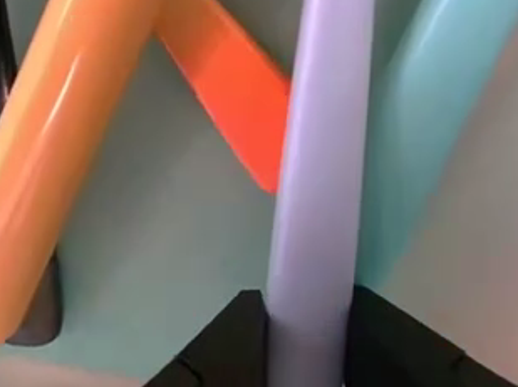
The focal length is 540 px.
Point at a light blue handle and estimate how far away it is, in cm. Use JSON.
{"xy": [471, 7], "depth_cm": 8.2}
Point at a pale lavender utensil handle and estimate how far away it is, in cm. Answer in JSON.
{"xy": [319, 198], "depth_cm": 8.8}
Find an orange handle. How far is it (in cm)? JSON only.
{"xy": [96, 25], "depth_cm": 7.8}
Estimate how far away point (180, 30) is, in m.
0.088
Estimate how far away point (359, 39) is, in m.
0.083
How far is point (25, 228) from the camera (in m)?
0.091
